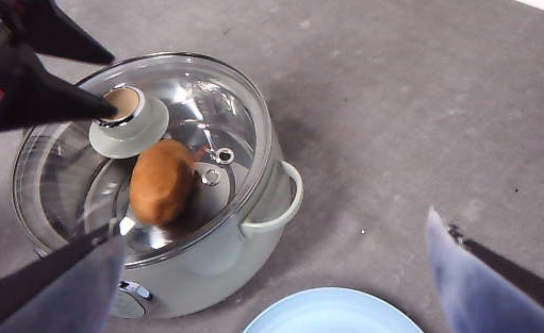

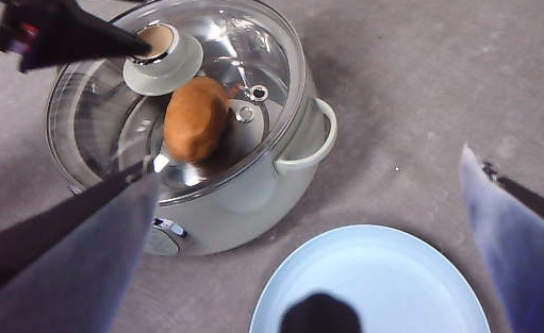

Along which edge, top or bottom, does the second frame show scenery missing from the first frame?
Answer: bottom
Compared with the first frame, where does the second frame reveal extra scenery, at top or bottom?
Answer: bottom
